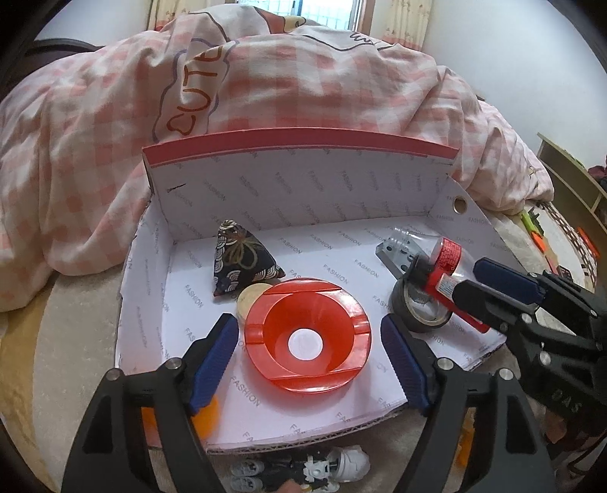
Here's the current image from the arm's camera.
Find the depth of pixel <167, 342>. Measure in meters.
0.124 m.

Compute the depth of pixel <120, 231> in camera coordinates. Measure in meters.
0.139 m.

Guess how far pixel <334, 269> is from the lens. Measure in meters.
0.179 m.

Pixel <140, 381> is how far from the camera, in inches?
2.3 in.

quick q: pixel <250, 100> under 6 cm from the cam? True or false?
False.

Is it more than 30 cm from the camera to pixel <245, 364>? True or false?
False.

